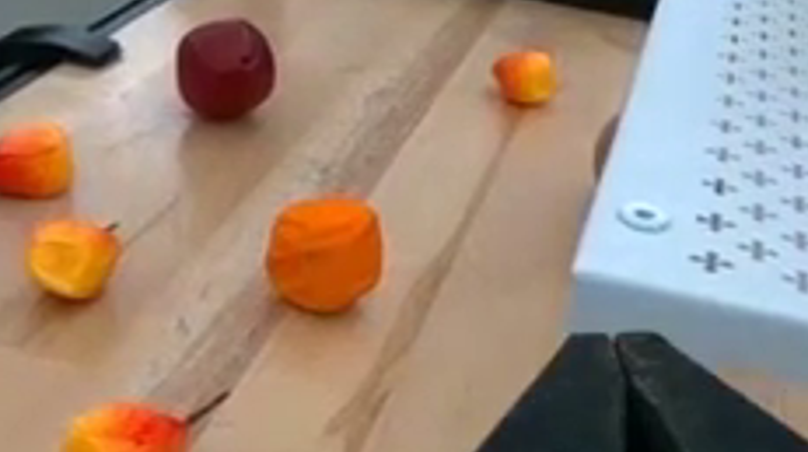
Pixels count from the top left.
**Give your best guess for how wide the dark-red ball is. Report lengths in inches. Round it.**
2 in

